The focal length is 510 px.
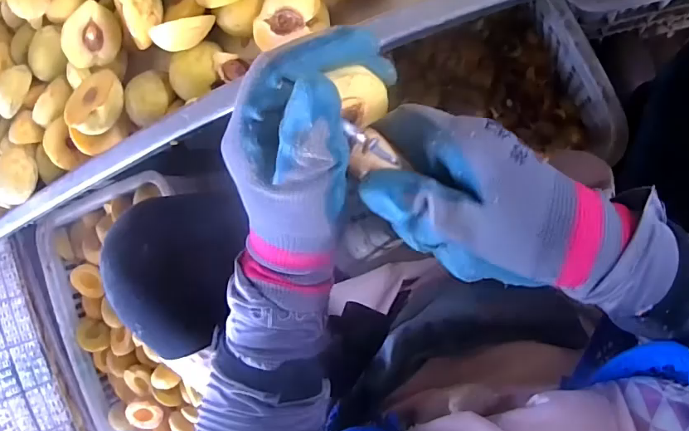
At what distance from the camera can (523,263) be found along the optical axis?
222 millimetres

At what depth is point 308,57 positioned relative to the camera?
233mm

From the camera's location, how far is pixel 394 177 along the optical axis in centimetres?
24.1

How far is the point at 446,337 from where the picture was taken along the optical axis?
14.52 inches

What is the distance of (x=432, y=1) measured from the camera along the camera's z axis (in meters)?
0.325

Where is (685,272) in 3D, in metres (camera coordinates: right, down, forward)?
(0.175, 0.030, 0.219)

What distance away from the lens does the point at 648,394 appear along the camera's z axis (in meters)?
0.224

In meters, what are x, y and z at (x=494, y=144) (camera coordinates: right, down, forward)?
(0.067, -0.032, 0.222)

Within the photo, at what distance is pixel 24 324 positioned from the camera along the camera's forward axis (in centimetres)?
80.7

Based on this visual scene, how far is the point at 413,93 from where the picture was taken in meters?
0.703

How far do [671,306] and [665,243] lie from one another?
0.111 feet

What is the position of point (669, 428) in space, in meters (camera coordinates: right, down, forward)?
(0.154, 0.104, 0.192)

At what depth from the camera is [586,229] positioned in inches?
8.43
